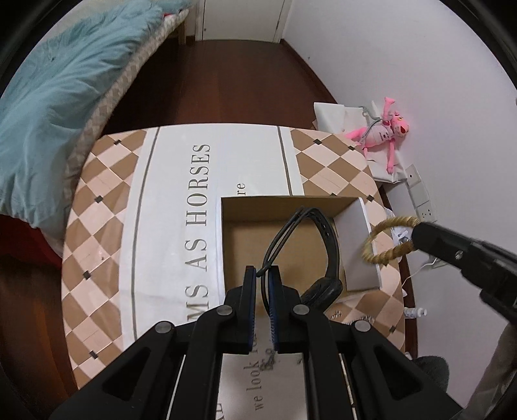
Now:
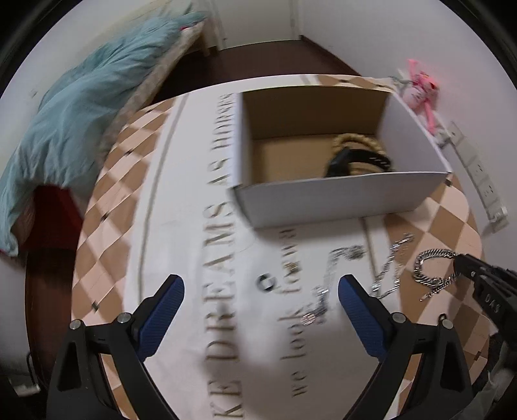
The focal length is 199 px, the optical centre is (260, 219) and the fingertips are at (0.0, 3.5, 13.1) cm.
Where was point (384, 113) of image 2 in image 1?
[346, 209]
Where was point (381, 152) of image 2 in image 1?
[333, 242]
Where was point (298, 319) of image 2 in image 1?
[256, 367]
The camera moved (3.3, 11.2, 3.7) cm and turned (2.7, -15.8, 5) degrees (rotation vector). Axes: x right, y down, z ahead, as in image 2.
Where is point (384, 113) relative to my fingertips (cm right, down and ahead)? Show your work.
In image 1: (346, 209)
Lens distortion: too large to triangulate
Estimated depth ≈ 17.9 cm
Right of the camera ≈ 14.9 cm
Down from the camera ≈ -12.7 cm
Offset = (right, down, depth) - fingertips = (14.9, -12.7, 17.9) - (0.0, 3.5, 13.1) = (14.9, -16.2, 4.8) cm
Is that point where the fingertips would close? no
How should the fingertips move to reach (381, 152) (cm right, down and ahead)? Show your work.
In image 1: (333, 242)
Lens distortion: too large to triangulate
Estimated depth ≈ 19.1 cm
Right of the camera ≈ 14.1 cm
Down from the camera ≈ -7.8 cm
Offset = (right, down, depth) - fingertips = (14.1, -7.8, 19.1) - (0.0, 3.5, 13.1) = (14.1, -11.3, 6.0) cm
Is that point where the fingertips would close? no
